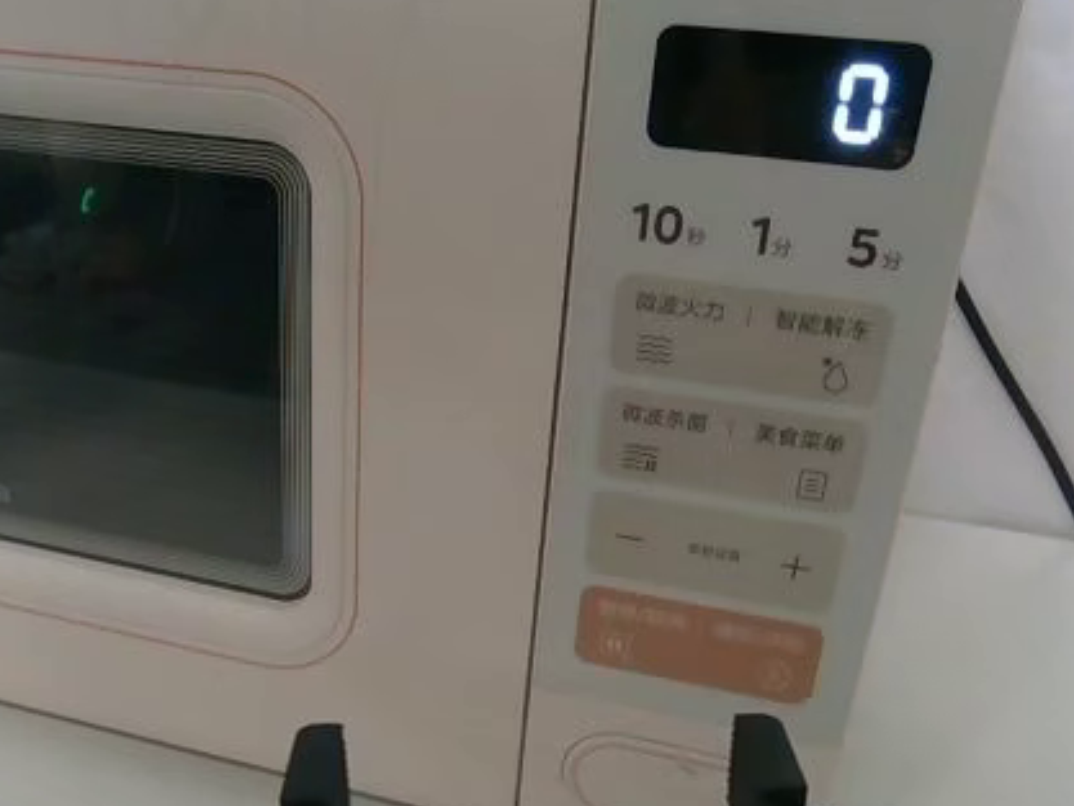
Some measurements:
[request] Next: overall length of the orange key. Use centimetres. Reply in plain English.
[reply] around 5.8 cm
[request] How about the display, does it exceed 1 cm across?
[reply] Yes
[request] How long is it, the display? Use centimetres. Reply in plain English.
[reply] Estimated 5.2 cm.
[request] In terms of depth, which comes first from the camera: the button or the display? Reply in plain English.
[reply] The display.
